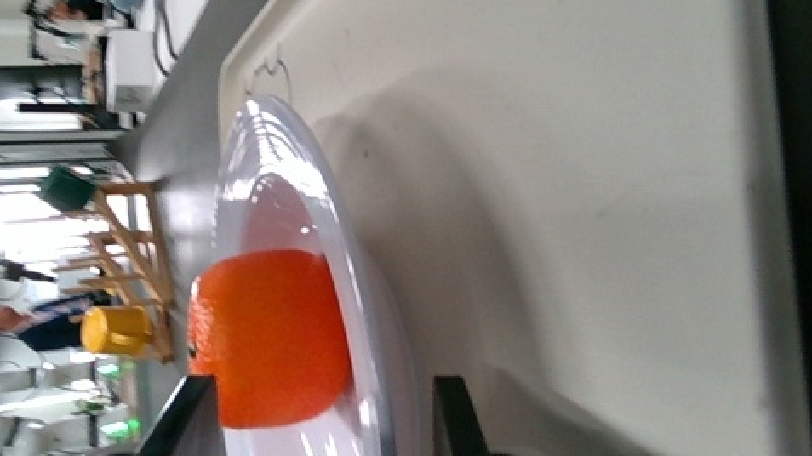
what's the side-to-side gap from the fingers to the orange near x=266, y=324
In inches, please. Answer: left: 0.7in
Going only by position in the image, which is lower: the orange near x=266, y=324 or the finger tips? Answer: the finger tips
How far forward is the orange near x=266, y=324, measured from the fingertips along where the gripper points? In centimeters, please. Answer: 6.8cm
